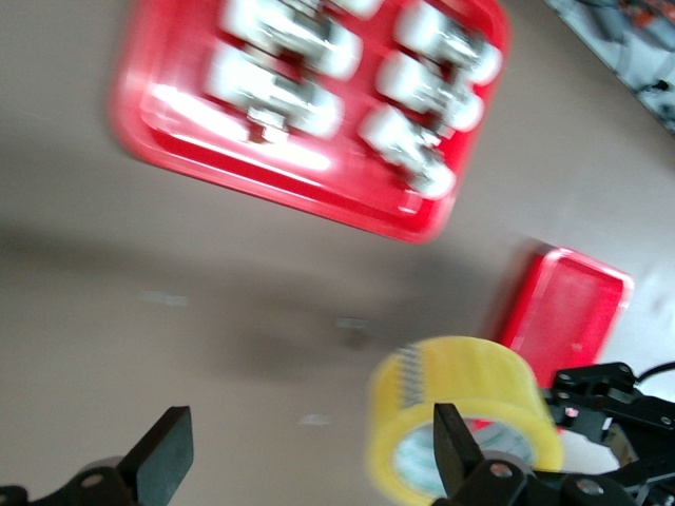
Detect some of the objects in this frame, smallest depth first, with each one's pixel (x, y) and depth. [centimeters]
1. yellow tape roll: [497, 393]; 24.5 cm
2. white and metal fitting: [235, 77]; 30.8 cm
3. white and metal fitting: [275, 27]; 31.7 cm
4. small red tray: [160, 111]; 32.6 cm
5. white and metal fitting: [421, 27]; 36.8 cm
6. white and metal fitting: [402, 78]; 37.7 cm
7. white and metal fitting: [402, 142]; 39.3 cm
8. small red tray: [569, 303]; 67.4 cm

